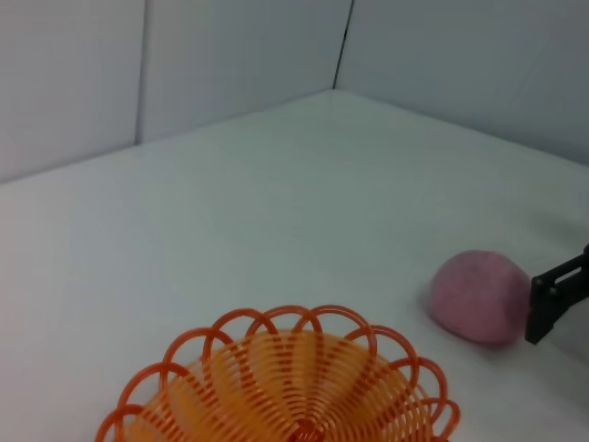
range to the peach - 15.7 inches.
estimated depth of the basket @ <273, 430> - 12.0 inches.
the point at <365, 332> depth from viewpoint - 13.2 inches.
